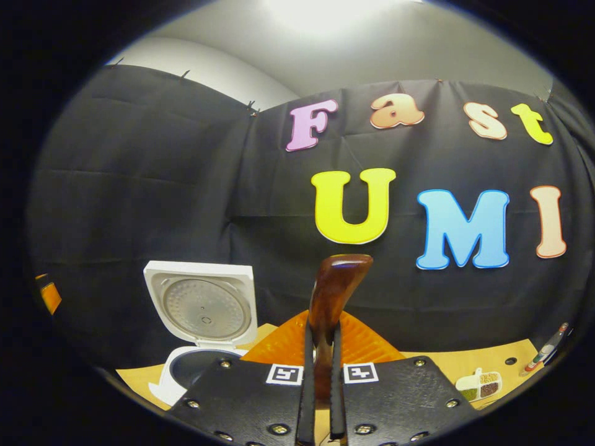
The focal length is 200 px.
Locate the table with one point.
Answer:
(468, 362)

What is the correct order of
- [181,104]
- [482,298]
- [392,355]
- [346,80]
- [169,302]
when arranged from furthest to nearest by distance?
[346,80] > [181,104] > [482,298] > [169,302] > [392,355]

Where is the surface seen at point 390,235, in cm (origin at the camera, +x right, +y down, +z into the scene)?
(31.2, 4.9, 62.3)

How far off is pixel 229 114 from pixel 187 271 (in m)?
1.247

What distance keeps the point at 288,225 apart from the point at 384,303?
20.38 inches

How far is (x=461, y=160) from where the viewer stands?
502 mm

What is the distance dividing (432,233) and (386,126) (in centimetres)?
52.7

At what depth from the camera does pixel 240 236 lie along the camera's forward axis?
0.971 m

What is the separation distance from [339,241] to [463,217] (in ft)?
1.490

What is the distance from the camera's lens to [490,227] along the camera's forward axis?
0.419 m

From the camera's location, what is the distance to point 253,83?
1693 millimetres

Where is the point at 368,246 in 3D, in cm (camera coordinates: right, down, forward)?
(24.6, 9.2, 65.9)

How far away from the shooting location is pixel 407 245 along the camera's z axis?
585 mm

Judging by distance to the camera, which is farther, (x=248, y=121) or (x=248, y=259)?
(x=248, y=121)

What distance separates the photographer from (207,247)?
3.391 ft

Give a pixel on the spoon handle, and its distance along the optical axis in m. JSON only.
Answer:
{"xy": [332, 297], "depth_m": 0.092}

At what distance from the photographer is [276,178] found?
3.006 feet

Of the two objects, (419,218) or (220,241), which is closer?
(419,218)

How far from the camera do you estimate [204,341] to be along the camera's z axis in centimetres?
34.9
